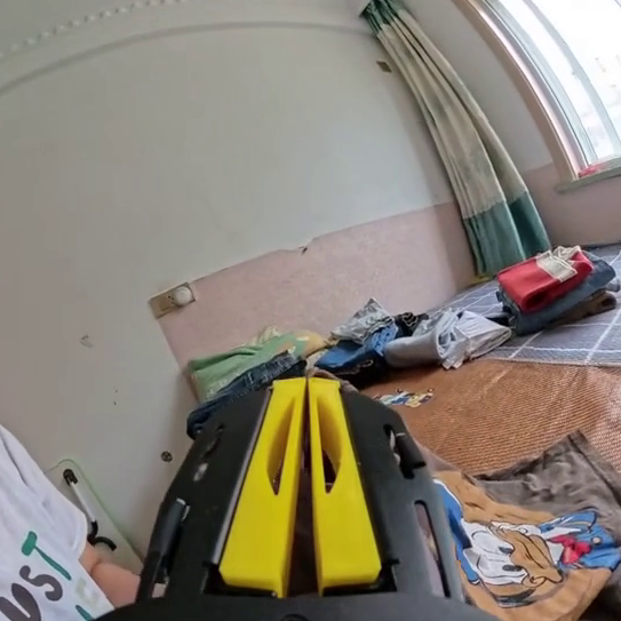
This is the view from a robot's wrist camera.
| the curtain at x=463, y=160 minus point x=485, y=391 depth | 5 ft |
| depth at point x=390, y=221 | 8 ft |
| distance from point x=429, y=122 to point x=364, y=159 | 3 ft |
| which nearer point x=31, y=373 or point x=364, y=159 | Point x=31, y=373 |
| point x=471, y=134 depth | 7 ft |
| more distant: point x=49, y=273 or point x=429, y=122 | Point x=429, y=122 |
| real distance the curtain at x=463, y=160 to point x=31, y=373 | 11 ft |
